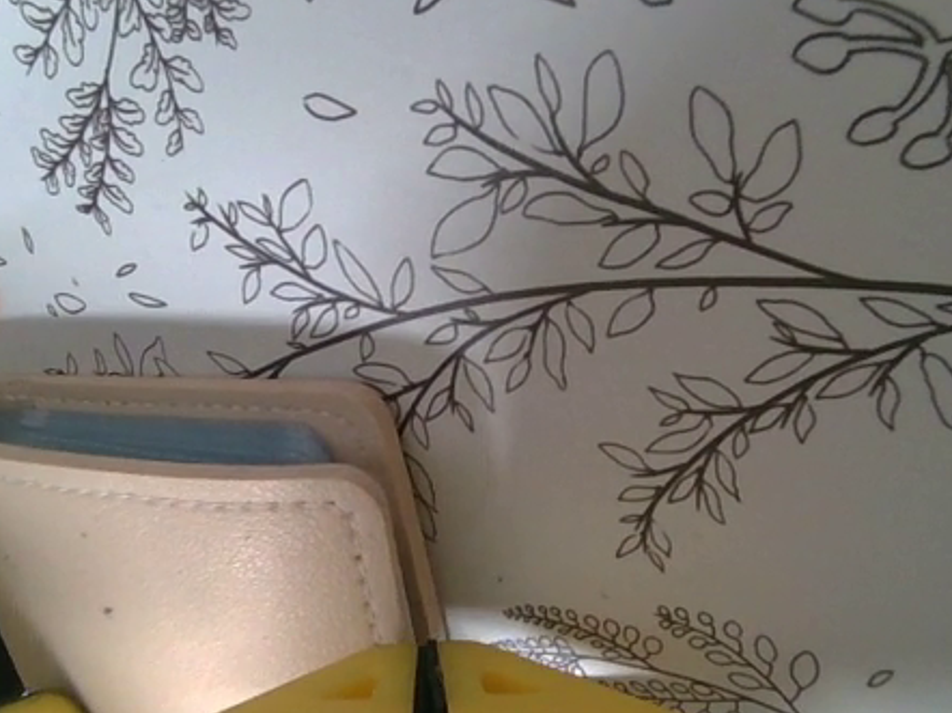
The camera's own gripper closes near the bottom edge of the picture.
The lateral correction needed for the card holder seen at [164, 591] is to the left.
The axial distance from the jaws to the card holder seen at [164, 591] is 10 millimetres.
